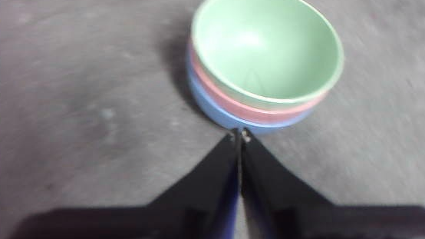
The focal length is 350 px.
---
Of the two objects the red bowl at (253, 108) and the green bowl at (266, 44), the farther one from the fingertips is the green bowl.
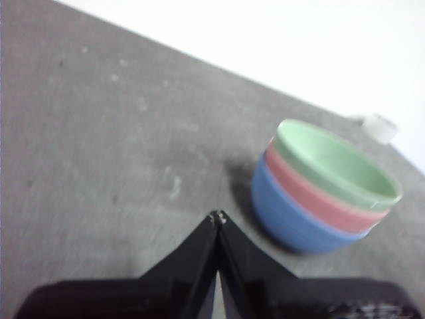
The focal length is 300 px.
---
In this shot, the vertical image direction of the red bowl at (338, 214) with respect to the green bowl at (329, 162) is down.
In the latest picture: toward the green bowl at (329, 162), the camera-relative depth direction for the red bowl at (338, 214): farther
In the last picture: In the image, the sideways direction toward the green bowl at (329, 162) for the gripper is right.
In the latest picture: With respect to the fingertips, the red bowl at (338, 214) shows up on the right side of the frame.
